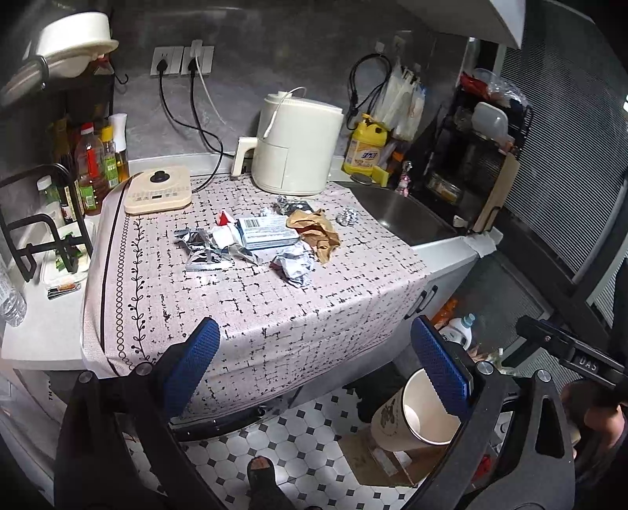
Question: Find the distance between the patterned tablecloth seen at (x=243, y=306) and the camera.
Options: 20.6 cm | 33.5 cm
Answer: 33.5 cm

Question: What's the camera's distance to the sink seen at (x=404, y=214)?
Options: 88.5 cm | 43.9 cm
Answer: 88.5 cm

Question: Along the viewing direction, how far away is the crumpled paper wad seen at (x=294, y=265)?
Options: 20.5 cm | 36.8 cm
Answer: 36.8 cm

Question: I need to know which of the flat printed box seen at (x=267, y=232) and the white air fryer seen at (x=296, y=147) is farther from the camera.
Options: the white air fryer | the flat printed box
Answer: the white air fryer

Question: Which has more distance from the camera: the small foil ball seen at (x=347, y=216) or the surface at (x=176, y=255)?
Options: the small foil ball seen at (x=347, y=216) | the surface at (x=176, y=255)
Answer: the small foil ball seen at (x=347, y=216)

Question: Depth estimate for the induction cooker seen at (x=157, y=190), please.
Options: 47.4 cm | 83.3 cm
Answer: 47.4 cm

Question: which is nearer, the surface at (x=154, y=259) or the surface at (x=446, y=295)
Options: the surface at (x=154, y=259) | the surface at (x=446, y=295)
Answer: the surface at (x=154, y=259)

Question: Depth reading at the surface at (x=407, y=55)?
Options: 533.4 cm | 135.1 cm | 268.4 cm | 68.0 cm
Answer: 68.0 cm

